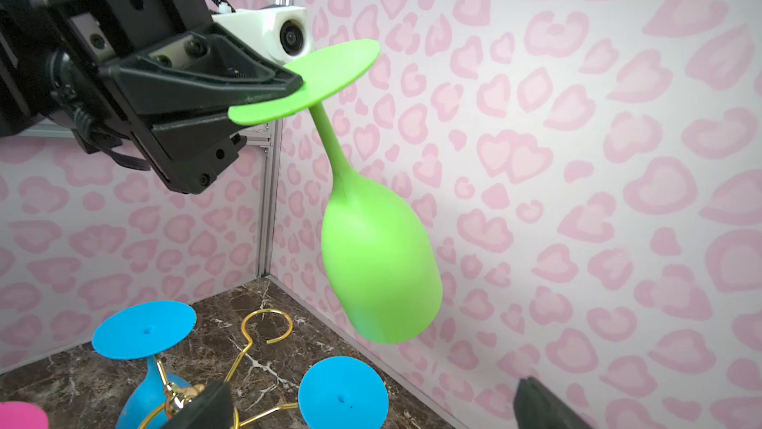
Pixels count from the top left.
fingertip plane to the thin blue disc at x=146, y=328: 5.6 inches
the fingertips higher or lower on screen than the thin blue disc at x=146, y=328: Lower
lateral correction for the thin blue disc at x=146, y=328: Left
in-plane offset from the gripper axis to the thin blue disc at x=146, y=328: 8.1 inches to the left, 4.4 inches down
